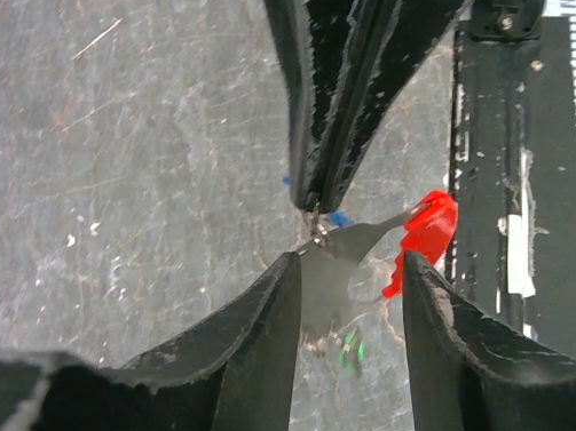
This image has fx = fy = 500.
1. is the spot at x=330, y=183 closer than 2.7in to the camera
no
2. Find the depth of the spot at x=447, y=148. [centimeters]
44.9cm
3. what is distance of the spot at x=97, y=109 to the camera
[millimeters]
540mm
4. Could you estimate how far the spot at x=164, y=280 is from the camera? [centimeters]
46.7cm
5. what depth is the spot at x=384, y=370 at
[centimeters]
40.4cm
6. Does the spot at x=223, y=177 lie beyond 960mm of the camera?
no
